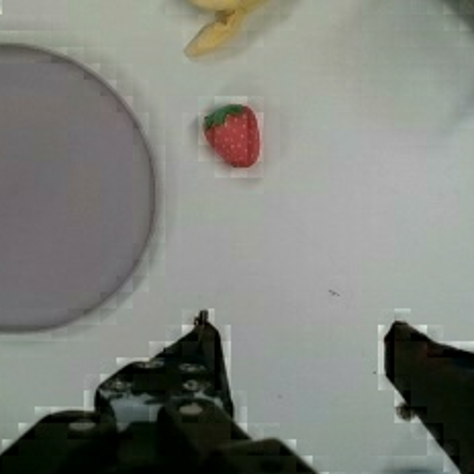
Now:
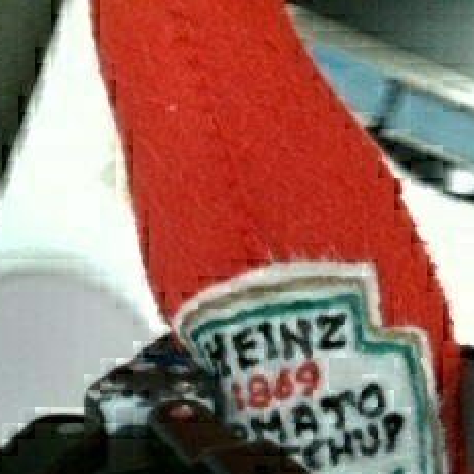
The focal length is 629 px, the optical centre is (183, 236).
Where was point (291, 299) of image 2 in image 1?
out of view
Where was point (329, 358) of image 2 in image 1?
out of view
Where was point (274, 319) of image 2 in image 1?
out of view
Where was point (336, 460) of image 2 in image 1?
out of view
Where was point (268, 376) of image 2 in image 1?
out of view
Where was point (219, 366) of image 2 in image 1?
moved
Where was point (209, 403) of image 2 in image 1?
on the gripper
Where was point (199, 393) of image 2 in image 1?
on the gripper
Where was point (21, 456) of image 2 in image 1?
on the gripper
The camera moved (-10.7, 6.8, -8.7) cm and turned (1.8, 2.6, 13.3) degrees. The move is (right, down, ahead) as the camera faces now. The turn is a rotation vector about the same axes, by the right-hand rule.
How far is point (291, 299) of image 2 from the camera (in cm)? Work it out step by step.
Match in image 1: out of view, so can't triangulate
Depth ≈ 12.9 cm
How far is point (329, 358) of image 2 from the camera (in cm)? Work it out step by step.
Match in image 1: out of view, so can't triangulate
Depth ≈ 12.8 cm
